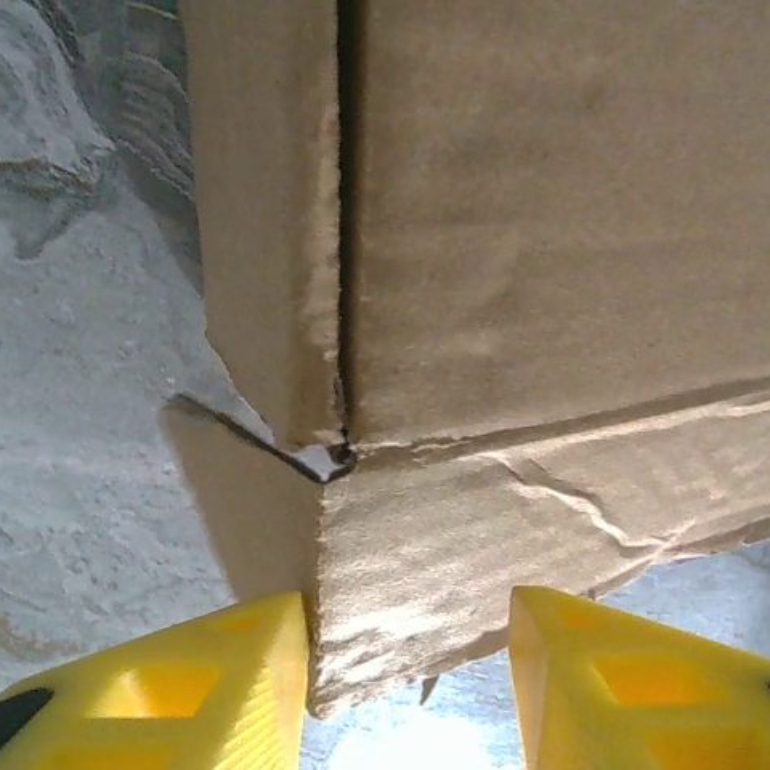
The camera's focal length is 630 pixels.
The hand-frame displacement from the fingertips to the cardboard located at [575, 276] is 0.02 meters to the right, 0.05 meters up and 0.01 meters forward.
